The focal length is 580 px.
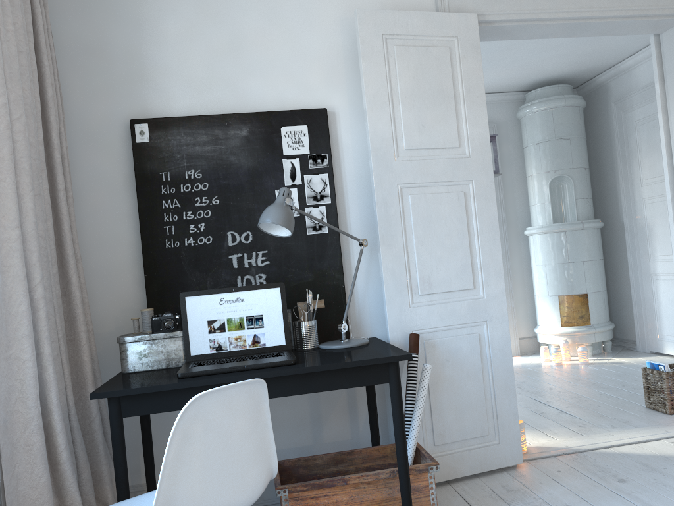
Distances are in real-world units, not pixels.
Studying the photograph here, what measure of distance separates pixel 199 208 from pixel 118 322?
2.19ft

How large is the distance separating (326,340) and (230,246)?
66 cm

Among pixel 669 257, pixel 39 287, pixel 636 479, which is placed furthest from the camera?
pixel 669 257

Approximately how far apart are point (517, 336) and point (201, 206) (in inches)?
173

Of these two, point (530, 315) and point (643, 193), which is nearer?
point (643, 193)

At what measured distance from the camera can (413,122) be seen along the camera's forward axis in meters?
2.88

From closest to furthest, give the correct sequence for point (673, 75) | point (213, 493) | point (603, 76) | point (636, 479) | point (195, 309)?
point (213, 493)
point (195, 309)
point (636, 479)
point (673, 75)
point (603, 76)

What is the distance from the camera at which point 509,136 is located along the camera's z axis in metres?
6.33

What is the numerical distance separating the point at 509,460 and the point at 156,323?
1.87 meters

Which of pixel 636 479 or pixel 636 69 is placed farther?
pixel 636 69

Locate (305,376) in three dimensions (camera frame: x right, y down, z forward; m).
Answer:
(-0.12, 0.42, 2.19)

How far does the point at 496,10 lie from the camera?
3.07 meters

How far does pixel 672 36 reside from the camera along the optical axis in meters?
3.41

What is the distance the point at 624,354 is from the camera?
226 inches

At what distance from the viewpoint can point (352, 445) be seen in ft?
9.64

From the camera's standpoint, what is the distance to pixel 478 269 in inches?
117

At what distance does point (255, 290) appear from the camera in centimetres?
251

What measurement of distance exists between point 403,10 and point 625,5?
124 cm

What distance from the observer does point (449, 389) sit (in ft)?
9.46

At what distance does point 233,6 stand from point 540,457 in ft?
9.22

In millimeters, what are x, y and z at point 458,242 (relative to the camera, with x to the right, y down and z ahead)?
(610, -108, 2929)

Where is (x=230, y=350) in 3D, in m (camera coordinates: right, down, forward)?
(-0.45, 0.37, 2.49)

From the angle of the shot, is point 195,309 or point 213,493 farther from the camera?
point 195,309
